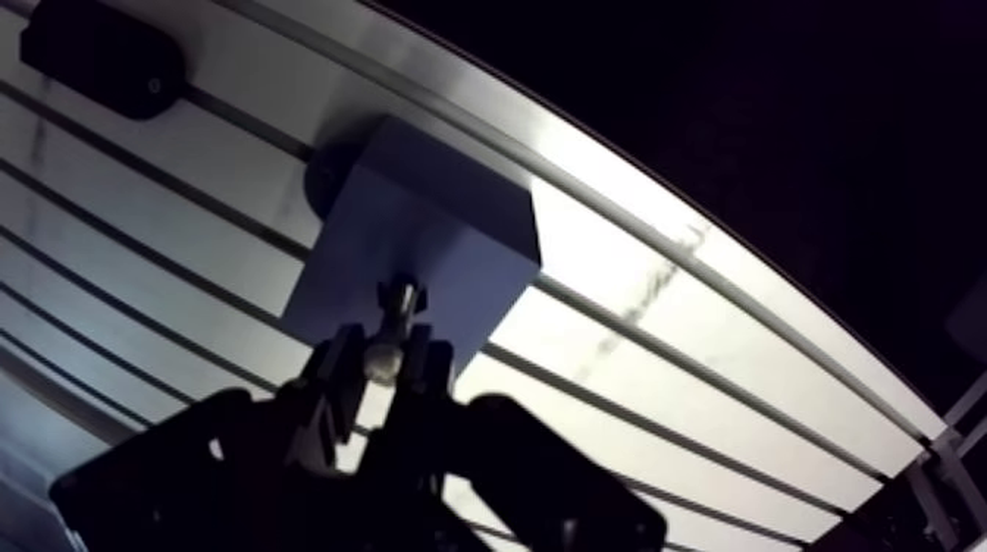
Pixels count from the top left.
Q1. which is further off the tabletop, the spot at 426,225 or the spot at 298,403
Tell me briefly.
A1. Of the spot at 426,225 and the spot at 298,403, the spot at 298,403 is higher.

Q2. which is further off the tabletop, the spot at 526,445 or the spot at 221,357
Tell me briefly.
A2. The one that's higher is the spot at 526,445.

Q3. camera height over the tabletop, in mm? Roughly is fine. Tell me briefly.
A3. The camera is 245mm above the tabletop.

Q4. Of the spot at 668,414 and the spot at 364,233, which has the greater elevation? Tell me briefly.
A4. The one that's higher is the spot at 364,233.

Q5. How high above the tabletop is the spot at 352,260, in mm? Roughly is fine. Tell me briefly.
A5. The spot at 352,260 is 72mm above the tabletop.

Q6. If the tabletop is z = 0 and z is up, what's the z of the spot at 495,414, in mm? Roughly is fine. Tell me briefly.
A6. Relative to the tabletop, the height of the spot at 495,414 is 152mm.

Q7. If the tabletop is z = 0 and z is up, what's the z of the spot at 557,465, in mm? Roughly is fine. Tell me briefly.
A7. The spot at 557,465 is 169mm above the tabletop.

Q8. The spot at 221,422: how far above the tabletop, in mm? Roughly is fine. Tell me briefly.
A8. Measured up from the tabletop, the spot at 221,422 is at 159mm.

